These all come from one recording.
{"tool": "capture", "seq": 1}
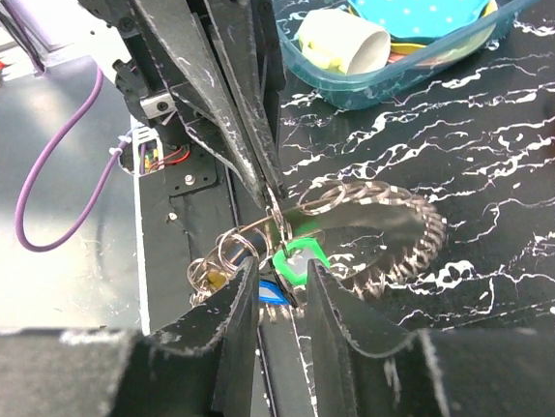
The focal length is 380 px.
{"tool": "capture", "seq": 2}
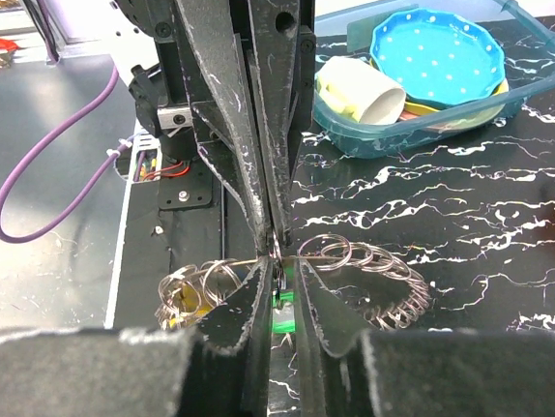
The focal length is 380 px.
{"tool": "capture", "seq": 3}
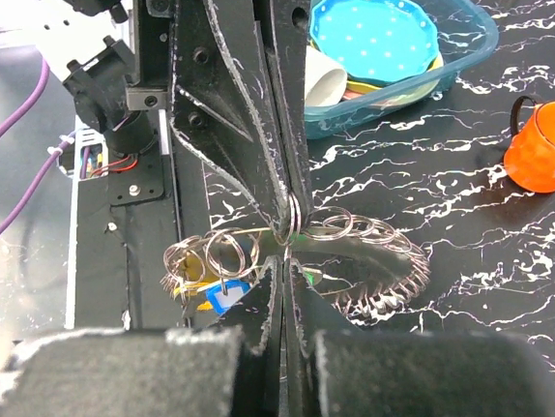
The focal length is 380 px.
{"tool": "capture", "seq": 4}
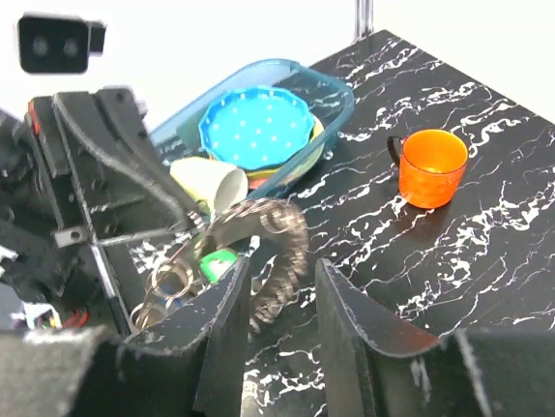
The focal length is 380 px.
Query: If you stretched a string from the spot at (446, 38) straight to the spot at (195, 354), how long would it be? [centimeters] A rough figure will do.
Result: Looks like 84 cm.
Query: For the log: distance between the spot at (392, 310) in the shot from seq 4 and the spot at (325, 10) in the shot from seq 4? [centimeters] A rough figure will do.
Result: Just about 66 cm.
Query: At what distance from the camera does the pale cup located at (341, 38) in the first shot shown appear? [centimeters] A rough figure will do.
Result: About 47 cm.
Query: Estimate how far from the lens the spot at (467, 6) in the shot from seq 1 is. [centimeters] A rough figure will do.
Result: 52 cm.
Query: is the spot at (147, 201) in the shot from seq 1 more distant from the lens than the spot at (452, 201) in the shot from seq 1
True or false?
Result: true
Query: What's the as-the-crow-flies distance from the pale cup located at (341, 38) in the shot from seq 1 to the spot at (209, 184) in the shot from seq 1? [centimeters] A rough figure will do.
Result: Close to 25 cm.
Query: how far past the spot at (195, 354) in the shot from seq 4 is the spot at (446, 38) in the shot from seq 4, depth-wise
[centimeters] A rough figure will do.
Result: It's 68 cm deeper.
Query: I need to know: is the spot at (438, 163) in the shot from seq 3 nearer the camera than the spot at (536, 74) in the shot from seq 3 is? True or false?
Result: true
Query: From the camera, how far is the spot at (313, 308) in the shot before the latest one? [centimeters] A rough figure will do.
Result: The depth is 9 cm.
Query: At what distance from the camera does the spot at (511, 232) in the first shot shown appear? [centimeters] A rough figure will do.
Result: I'd say 41 cm.
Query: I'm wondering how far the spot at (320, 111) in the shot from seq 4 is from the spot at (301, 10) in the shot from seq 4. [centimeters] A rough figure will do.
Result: 24 cm
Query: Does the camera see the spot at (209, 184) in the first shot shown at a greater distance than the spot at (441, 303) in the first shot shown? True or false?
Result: true
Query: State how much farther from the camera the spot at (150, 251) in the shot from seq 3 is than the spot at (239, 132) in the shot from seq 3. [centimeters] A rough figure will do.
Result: 30 cm, approximately.
